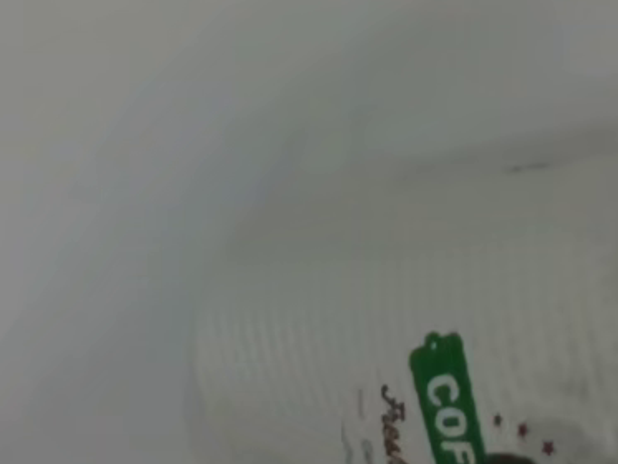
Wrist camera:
Question: Which is closest to the camera between the spot at pixel [37, 164] and the spot at pixel [335, 171]?
Answer: the spot at pixel [335, 171]

Question: Report the depth value at the spot at pixel [131, 186].
Answer: 288 mm

Question: does the spot at pixel [338, 201] sit further than 200 mm away from the lens
Return a boolean.
Answer: true

Question: Report the depth value at the spot at pixel [191, 148].
Answer: 281 mm

